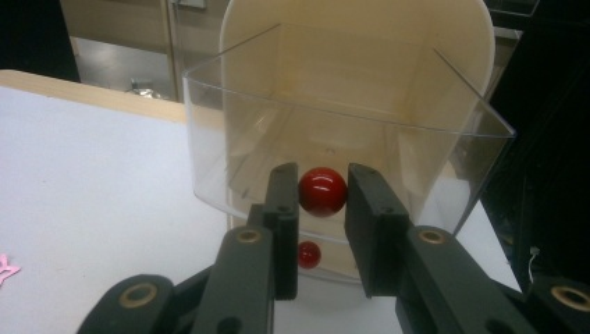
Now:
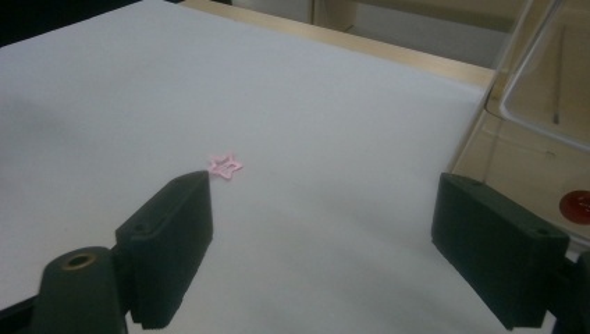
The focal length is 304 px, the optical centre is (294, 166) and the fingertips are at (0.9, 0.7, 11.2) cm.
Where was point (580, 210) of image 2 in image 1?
[304, 258]
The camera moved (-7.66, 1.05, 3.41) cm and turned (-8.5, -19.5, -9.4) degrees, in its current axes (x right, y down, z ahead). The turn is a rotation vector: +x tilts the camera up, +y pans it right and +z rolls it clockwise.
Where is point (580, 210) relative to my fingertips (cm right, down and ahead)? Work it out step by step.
Same point in image 1: (304, 258)
Lens distortion: small
Corrected for the turn = (304, 258) rotated by (8.5, 19.5, 9.4) degrees = (398, 224)
Parallax in x = 398 − 580 = -182 px
Pixels from centre = 398 − 294 = 104 px
Depth = (focal length × move right − pixels from centre × move ahead) / parallax = (304 × (-7.66) − 104 × 3.41) / (-182) = (-2328.64 − 354.64) / (-182) = -2683.28 / (-182) = 14.7 cm
Right of the camera ≈ 14.0 cm
Down from the camera ≈ 2.2 cm
From the fingertips = (right, down, depth) − fingertips = (14.0, 2.2, 14.7) − (0.9, 0.7, 11.2) = (13.1, 1.5, 3.5) cm
Is that point where the fingertips would close? no
